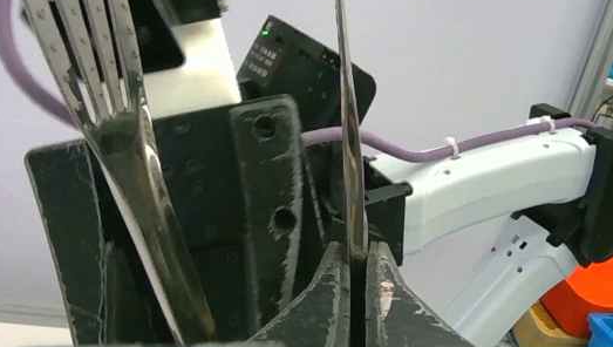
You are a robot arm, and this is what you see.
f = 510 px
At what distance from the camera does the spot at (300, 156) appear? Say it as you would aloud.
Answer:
eighteen centimetres
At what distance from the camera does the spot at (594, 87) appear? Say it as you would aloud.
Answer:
sixty-six centimetres
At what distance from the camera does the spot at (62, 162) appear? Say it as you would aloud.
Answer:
eighteen centimetres
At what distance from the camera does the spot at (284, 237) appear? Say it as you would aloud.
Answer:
seventeen centimetres
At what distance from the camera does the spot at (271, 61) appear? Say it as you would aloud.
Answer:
twenty-six centimetres
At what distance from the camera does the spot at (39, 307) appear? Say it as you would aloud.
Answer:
seventy-six centimetres
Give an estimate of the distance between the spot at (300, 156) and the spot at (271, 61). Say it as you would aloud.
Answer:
ten centimetres
